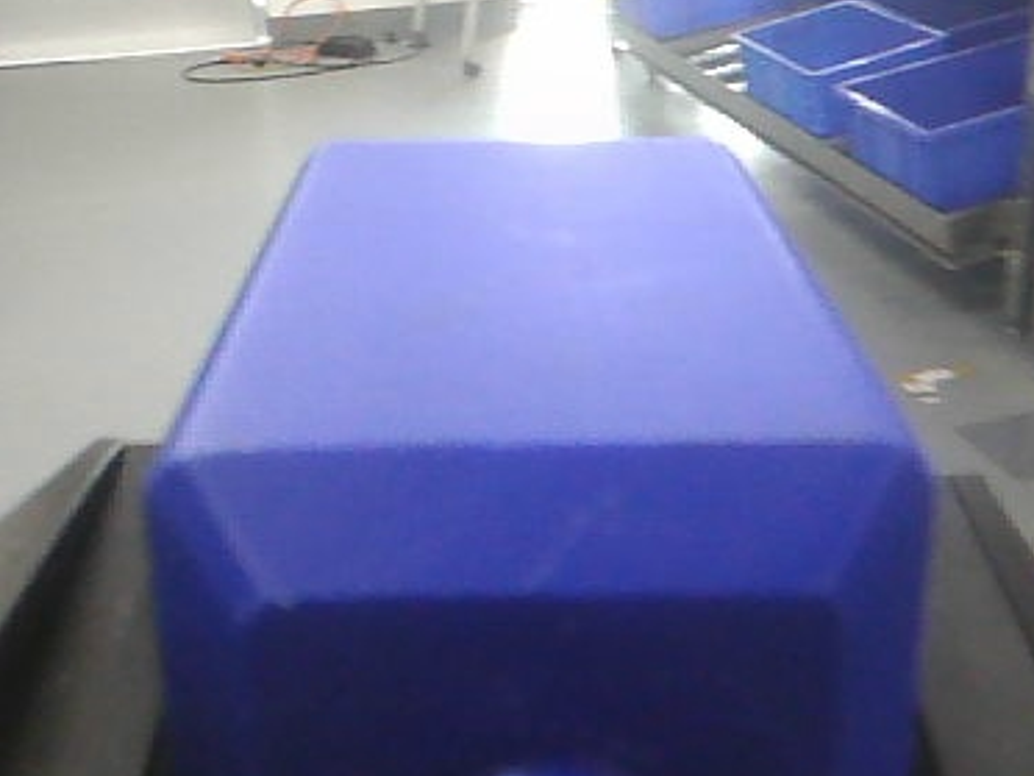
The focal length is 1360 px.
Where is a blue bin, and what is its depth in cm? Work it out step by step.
Position in the image: (540, 591)
Edges: (154, 560), (924, 560)
Size in pixels = 924 - 154 = 770 px
True size ≈ 4.3 cm
Depth = focal length × true size / size in pixels = 1360 × 4.3 / 770 = 7.6 cm
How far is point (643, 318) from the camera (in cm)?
9.1
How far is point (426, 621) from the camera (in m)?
0.07
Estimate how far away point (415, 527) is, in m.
0.07
